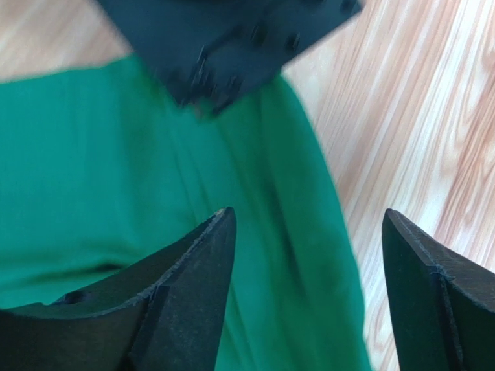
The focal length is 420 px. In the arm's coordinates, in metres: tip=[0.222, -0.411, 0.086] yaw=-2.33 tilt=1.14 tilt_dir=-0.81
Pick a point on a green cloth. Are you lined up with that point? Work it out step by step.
Green cloth: at (59, 173)
Where the gripper would land if lowered vertically: (295, 242)
Error right in the picture ≈ -0.118 m
Error up in the picture ≈ 0.031 m
Picture right, in the arm's axes = (cos(yaw), sin(yaw)) = (cos(-2.33), sin(-2.33)) = (-0.688, -0.725)
Picture up, in the arm's axes = (-sin(yaw), cos(yaw)) = (0.725, -0.688)
Move = error right × picture right + error up × picture up = -0.118 × (-0.688, -0.725) + 0.031 × (0.725, -0.688) = (0.104, 0.064) m
Target = tip + move = (0.222, -0.411) + (0.104, 0.064) = (0.326, -0.347) m
Distance to move = √(0.104² + 0.064²) = 0.122 m
Lined up (within 0.02 m)? 0.122 ≥ 0.02, so no
